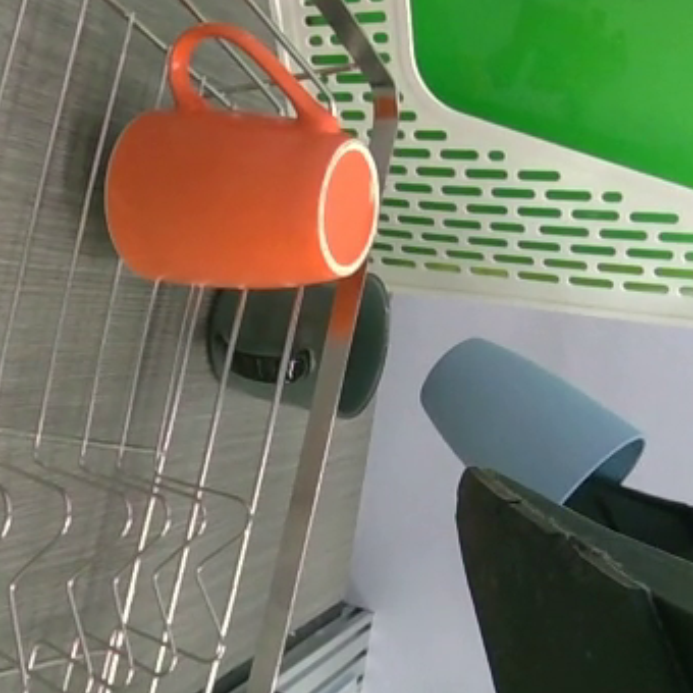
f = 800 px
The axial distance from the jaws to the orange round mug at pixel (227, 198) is 184 millimetres.
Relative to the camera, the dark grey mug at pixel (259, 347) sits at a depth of 448 millimetres.
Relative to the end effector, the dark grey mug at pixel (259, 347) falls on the right.
